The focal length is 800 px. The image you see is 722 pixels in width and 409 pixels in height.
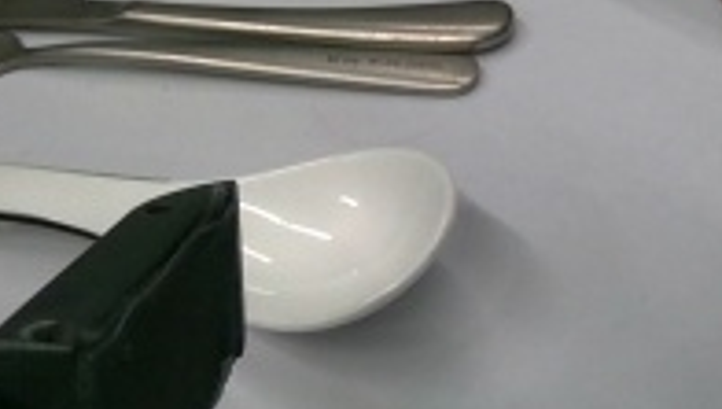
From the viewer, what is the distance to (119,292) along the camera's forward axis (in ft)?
0.233

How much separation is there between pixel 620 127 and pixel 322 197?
0.068 meters

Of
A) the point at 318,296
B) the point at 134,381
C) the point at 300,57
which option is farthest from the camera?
the point at 300,57

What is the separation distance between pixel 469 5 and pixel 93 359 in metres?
0.159

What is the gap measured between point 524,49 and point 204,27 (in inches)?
3.40

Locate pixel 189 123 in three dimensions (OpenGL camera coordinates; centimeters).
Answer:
(-4.1, 2.0, -20.2)

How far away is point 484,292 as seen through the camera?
0.153 meters

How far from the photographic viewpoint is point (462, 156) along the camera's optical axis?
17.6 centimetres

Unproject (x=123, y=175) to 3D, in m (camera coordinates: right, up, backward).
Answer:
(-0.050, 0.007, -0.177)

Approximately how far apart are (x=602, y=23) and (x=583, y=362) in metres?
0.095

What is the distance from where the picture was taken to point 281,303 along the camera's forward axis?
142mm

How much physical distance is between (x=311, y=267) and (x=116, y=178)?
0.055 metres

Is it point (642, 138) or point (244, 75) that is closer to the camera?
point (642, 138)

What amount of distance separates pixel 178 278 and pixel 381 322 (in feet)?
0.265

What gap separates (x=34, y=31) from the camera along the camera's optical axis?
0.788 feet

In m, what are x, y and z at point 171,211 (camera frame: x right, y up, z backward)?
(-0.019, -0.001, -0.087)

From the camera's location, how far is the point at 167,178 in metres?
0.191

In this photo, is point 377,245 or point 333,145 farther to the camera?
point 333,145

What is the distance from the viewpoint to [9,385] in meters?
0.065

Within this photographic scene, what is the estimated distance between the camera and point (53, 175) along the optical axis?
179 millimetres

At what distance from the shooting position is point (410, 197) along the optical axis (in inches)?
5.69

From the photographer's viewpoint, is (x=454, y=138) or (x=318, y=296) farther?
(x=454, y=138)

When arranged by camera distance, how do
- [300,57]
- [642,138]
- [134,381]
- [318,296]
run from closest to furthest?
[134,381]
[318,296]
[642,138]
[300,57]
